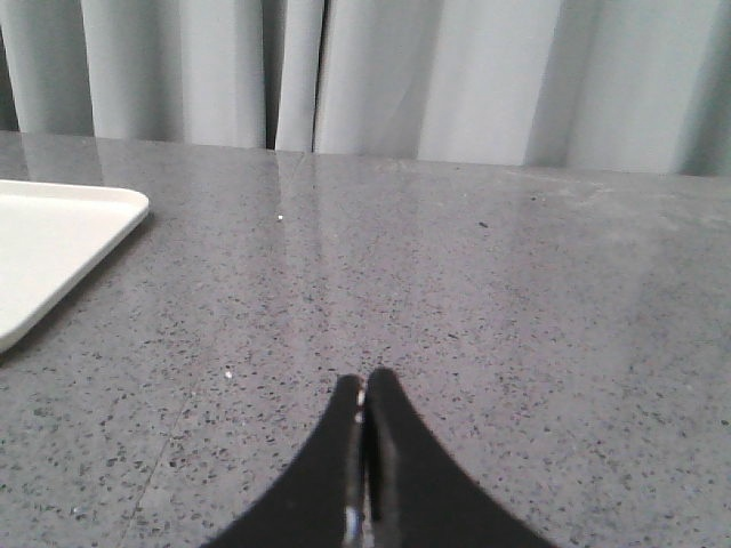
Estimate how far from the lens the point at (18,450) is. Roughly is fine. Don't use digits.
Eight inches.
which one closer to camera, the point at (169,123) or the point at (55,442)?
The point at (55,442).
Give the 3D distance separating the point at (588,122) and the point at (55,442). Roughly is fine. Don't use digits.
Twenty-four inches.
Give me the depth of the point at (567,280). Roughly is fine. Don't use digits.
Fifteen inches.
